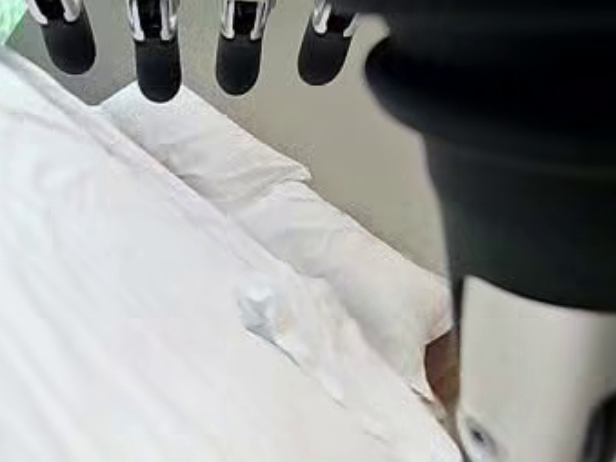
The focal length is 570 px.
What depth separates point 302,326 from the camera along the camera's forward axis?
0.910 meters

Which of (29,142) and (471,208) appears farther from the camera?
(29,142)

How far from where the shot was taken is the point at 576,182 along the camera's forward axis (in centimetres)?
6.1

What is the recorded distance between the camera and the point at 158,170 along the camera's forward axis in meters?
1.168

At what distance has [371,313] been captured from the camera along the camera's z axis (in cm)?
123.4

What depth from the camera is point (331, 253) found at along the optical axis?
126.9cm

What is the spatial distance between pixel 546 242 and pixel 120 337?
49.9 cm

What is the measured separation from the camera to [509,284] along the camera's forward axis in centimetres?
7.3

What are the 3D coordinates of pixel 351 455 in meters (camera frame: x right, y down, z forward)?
(0.046, 0.249, 0.657)

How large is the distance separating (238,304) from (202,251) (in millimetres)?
137

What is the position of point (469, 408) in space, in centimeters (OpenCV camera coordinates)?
(2.4, 2.6, 9.0)

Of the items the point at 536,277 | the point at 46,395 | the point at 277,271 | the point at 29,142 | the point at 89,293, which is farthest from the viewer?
the point at 277,271

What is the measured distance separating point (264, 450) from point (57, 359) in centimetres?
20.9

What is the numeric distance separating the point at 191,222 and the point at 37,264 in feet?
1.618

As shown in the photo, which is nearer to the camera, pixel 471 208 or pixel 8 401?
pixel 471 208

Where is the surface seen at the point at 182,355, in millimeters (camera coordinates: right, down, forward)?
(-127, 126, 569)

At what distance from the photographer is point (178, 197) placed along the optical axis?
1.084 metres

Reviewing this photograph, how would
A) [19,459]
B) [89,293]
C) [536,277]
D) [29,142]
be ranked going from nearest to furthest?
1. [536,277]
2. [19,459]
3. [89,293]
4. [29,142]

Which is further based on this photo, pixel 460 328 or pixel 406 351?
pixel 406 351

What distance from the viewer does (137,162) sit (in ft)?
3.580

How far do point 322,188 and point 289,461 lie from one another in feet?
2.854

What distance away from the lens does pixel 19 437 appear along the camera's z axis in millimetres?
329

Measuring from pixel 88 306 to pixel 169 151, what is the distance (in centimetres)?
78.2
